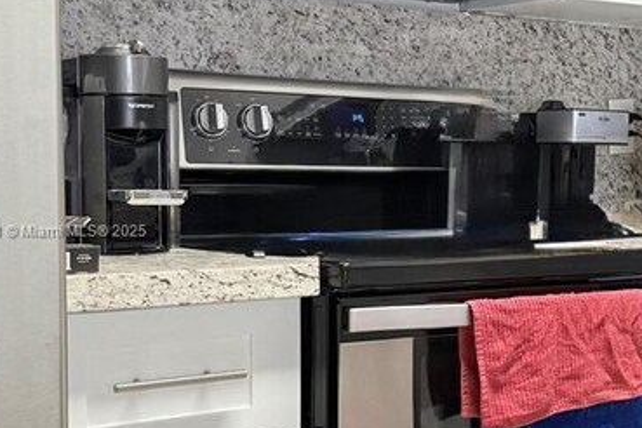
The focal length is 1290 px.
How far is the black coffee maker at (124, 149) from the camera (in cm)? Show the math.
Edge pixels: (121, 44), (126, 255)
True span ~ 30.5 cm
Span in the image = sqrt((126 - 121)**2 + (255 - 44)**2) = 211 px
Depth = focal length * true span / span in the image = 1290 * 30.5 / 211 = 186.5 cm
